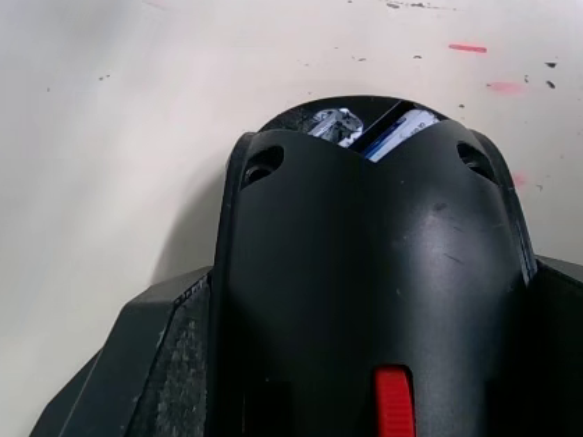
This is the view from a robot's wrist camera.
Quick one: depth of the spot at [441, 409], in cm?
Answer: 7.4 cm
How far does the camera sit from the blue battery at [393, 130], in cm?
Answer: 10.9 cm
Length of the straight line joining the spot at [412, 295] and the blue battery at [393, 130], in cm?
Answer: 3.9 cm
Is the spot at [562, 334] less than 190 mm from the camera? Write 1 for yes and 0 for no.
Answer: 1
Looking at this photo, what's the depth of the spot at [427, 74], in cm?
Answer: 15.7 cm
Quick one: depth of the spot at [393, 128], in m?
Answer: 0.110 m
